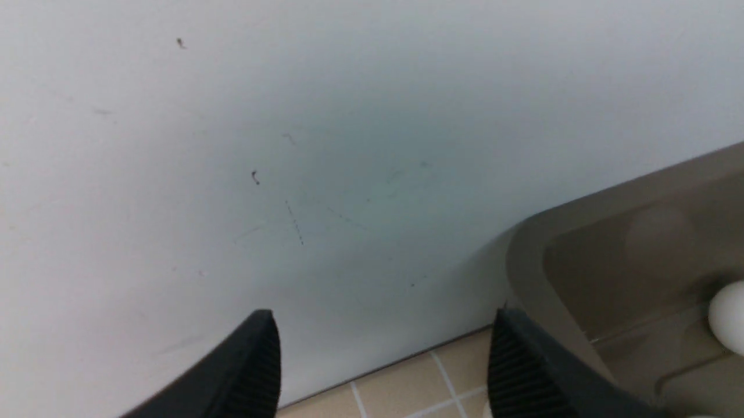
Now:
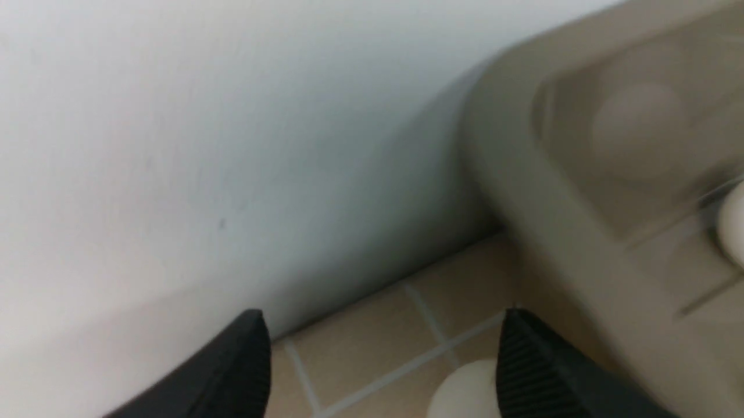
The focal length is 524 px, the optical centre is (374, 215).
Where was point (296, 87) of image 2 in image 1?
[462, 235]
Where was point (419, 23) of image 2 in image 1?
[527, 204]
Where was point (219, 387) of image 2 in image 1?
on the gripper
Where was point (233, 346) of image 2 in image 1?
on the gripper
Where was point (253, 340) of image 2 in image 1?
on the gripper
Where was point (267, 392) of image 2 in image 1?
on the gripper
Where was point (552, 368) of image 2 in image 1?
on the gripper
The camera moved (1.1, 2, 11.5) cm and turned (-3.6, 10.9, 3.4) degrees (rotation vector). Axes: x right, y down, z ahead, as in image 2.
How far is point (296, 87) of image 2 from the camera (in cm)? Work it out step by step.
In image 1: (462, 235)
Lens distortion: small
Corrected for the turn = (462, 235) rotated by (3.6, -10.9, -3.4) degrees = (362, 200)
Parallax in y = 200 − 87 = 113 px
Pixels from centre = 200 − 215 = -15 px
Depth = (focal length × move down − pixels from centre × move ahead) / parallax = (524 × 2 − (-15) × 11.5) / 113 = (1048 − (-172.5)) / 113 = 1220.5 / 113 = 10.8 cm
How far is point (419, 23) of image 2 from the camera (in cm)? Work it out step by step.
In image 1: (527, 204)
Lens distortion: small
Corrected for the turn = (527, 204) rotated by (3.6, -10.9, -3.4) degrees = (422, 166)
Parallax in y = 166 − 23 = 143 px
Pixels from centre = 166 − 215 = -49 px
Depth = (focal length × move down − pixels from centre × move ahead) / parallax = (524 × 2 − (-49) × 11.5) / 143 = (1048 − (-563.5)) / 143 = 1611.5 / 143 = 11.3 cm
